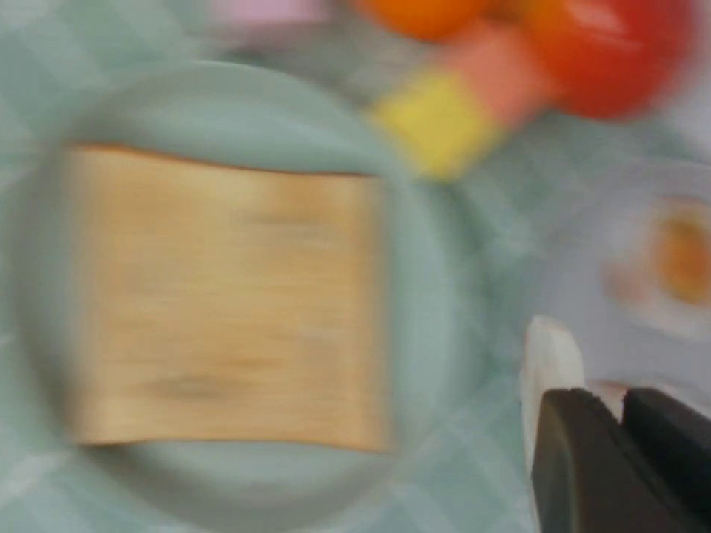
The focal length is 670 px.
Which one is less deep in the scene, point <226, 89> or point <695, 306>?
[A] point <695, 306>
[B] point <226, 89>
[B] point <226, 89>
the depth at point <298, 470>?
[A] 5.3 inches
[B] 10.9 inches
[B] 10.9 inches
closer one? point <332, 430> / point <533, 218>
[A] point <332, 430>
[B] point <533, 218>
[A] point <332, 430>
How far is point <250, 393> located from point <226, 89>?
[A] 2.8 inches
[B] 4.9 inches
[B] 4.9 inches
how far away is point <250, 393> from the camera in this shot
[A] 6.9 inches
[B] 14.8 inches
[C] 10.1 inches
[C] 10.1 inches
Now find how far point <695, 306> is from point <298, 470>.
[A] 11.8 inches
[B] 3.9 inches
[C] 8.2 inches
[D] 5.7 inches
[C] 8.2 inches
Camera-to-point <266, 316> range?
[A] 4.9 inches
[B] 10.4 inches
[B] 10.4 inches
